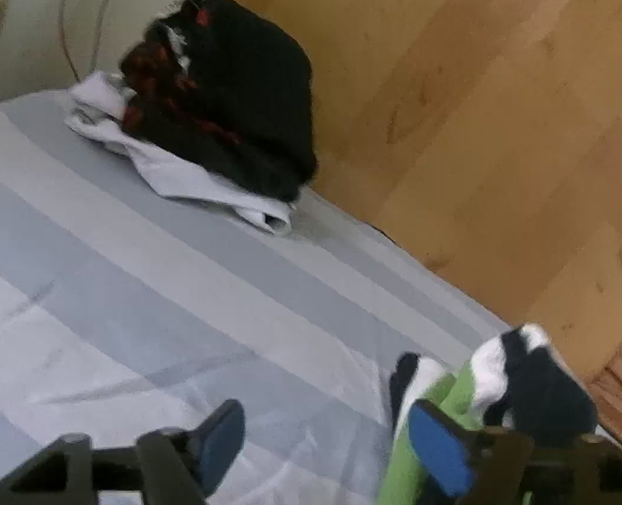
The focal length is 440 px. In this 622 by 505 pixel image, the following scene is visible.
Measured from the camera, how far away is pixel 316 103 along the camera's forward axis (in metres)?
0.53

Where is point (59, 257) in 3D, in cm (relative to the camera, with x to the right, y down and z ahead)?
(-14.1, -0.1, 22.1)

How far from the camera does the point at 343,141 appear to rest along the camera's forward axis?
54.7cm

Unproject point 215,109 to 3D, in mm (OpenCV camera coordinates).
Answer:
(-79, -120, 353)

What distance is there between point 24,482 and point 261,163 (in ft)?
1.05

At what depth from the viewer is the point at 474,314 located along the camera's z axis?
0.54 m

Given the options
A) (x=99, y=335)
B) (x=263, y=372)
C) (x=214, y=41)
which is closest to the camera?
(x=99, y=335)

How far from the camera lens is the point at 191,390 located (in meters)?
0.21

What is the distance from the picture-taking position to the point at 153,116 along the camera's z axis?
1.046ft

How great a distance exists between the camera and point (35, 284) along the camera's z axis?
0.649 feet

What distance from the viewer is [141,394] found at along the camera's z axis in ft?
0.62

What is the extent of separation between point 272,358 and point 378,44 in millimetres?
402

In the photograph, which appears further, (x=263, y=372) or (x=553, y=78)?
(x=553, y=78)

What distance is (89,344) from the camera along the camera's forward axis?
192 mm

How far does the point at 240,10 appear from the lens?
0.38 m

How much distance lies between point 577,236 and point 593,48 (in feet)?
0.86

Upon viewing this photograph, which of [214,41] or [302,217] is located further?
[302,217]

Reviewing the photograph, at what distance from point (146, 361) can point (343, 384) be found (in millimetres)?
128

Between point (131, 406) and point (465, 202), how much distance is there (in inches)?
19.13

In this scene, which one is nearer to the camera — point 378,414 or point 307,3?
point 378,414

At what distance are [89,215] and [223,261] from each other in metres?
0.10

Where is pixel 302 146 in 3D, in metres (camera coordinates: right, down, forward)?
(-0.008, -0.094, 0.388)

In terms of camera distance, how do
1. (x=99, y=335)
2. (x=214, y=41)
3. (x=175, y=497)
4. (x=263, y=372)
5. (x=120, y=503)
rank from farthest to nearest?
1. (x=214, y=41)
2. (x=263, y=372)
3. (x=99, y=335)
4. (x=120, y=503)
5. (x=175, y=497)
